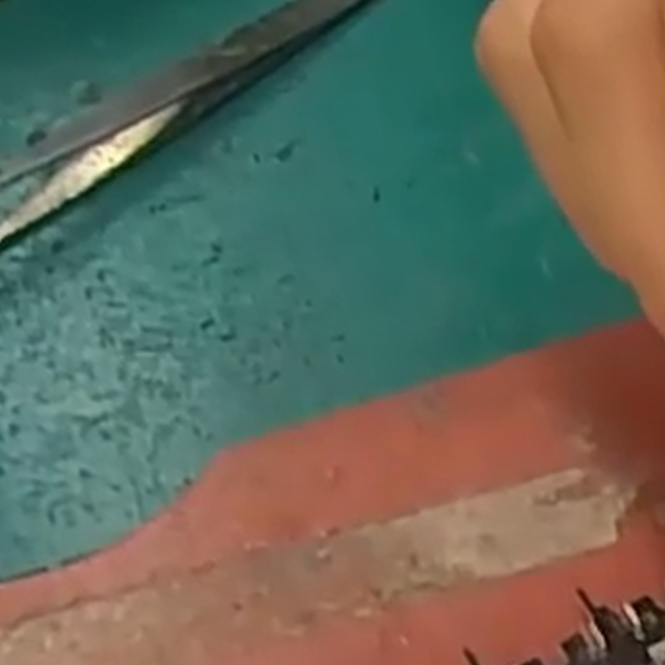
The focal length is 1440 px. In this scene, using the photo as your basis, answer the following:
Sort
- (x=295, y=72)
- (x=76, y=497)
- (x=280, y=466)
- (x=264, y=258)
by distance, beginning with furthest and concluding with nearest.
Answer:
1. (x=295, y=72)
2. (x=264, y=258)
3. (x=76, y=497)
4. (x=280, y=466)

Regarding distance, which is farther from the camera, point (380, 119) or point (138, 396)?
point (380, 119)

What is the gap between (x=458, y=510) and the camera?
18.9 centimetres

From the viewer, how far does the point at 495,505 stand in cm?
18.9

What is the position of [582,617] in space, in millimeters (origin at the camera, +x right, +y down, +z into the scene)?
(30, 34, 176)

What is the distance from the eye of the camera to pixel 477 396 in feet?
0.65

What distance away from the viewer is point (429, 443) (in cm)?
19.4

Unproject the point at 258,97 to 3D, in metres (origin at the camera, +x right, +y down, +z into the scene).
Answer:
(-0.015, -0.047, 0.286)

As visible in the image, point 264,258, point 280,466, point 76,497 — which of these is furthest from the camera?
point 264,258

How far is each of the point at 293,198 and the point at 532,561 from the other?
0.11m

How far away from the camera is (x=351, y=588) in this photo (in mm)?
183

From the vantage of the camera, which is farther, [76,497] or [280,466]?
[76,497]

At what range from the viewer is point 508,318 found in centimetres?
25.5

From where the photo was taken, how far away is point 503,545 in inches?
7.30

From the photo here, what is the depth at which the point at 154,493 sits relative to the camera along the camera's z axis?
23.7 cm

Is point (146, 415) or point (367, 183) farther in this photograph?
point (367, 183)

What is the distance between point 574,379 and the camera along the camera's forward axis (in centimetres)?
19.8

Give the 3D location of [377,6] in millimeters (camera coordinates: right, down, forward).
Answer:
(9, -69, 301)

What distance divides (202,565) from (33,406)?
0.238ft

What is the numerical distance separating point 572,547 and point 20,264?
0.412ft

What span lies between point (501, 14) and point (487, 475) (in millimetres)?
64
